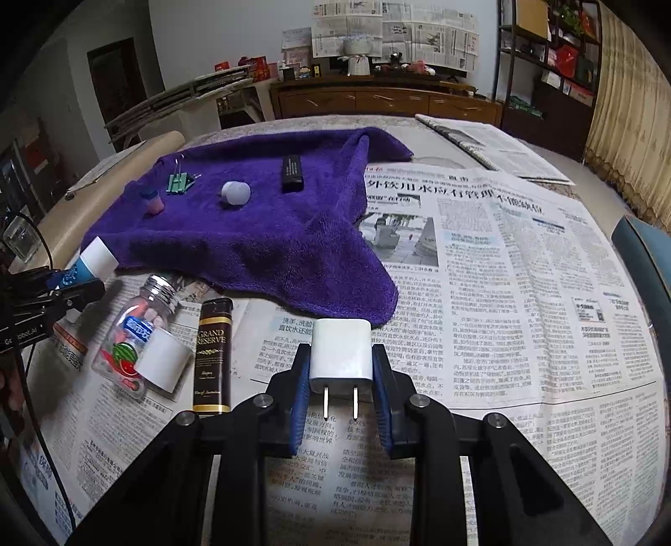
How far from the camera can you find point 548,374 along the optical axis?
115 millimetres

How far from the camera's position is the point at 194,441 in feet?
0.178

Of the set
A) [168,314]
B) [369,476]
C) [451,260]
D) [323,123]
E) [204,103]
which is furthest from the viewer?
[204,103]

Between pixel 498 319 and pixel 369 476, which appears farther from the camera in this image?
pixel 498 319

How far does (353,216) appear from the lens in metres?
0.192

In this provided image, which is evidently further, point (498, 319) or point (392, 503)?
point (498, 319)

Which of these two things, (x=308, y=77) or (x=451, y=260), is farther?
(x=308, y=77)

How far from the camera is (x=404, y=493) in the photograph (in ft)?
0.297

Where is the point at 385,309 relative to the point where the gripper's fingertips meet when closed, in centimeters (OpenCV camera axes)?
(2.5, -2.3, 2.2)

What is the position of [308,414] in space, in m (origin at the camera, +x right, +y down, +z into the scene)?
(-0.016, 0.065, 0.120)

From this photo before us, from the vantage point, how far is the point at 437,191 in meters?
0.239

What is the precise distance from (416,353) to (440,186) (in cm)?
19.2

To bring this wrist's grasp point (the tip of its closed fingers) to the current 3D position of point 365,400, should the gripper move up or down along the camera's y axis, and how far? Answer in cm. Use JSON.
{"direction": "down", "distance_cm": 2.1}

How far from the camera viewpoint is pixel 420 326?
14.7 cm

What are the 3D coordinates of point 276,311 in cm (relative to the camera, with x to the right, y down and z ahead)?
(-4.0, 1.5, 16.1)

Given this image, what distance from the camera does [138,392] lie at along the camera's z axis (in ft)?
0.387

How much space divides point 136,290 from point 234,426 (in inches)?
7.90

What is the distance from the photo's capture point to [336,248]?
14.7 cm

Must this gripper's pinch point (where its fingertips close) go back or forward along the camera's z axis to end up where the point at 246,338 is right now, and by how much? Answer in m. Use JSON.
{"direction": "forward", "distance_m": 0.020}

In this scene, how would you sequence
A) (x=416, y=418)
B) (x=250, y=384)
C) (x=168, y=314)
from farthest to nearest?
(x=168, y=314) > (x=250, y=384) > (x=416, y=418)

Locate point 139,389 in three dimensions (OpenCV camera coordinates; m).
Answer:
(-0.129, 0.066, 0.118)

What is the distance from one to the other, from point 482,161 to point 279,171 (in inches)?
10.52

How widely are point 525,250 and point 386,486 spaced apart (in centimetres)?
20.6

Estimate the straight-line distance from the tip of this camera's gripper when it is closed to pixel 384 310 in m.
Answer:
0.040

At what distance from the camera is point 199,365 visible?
0.128m

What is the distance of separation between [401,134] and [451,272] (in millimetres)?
302
